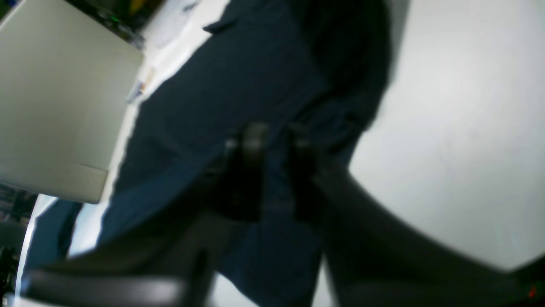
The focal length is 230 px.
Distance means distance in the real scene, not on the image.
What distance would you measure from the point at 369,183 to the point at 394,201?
0.03 meters

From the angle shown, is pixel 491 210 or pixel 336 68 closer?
pixel 491 210

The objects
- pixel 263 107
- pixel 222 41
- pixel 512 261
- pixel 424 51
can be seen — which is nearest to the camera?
pixel 512 261

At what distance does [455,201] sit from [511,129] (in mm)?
67

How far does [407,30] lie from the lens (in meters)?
0.25

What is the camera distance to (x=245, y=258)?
269 mm

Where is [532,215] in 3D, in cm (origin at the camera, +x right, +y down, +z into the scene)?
(17.3, 4.1, 15.2)

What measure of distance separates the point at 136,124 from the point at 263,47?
46.4 centimetres

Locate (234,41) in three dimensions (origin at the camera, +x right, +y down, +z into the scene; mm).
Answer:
(-81, -236, 488)

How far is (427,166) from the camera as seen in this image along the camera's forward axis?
0.20m

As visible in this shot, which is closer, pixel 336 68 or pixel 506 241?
pixel 506 241

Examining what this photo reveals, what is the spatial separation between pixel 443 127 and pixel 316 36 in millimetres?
221

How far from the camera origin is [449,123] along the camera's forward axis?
200mm

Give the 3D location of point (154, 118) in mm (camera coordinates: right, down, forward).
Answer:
(-308, -92, 604)

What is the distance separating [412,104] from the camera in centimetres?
22.6

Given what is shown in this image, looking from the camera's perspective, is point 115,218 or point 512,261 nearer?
point 512,261

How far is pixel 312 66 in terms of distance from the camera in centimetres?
32.3

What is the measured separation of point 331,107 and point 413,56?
0.314 feet

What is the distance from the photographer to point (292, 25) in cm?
38.6

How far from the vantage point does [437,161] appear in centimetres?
19.7

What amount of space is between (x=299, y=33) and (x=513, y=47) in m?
0.26

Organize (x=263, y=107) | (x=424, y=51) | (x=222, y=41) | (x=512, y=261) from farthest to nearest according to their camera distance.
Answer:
1. (x=222, y=41)
2. (x=263, y=107)
3. (x=424, y=51)
4. (x=512, y=261)

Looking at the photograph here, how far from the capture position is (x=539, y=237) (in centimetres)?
14.7
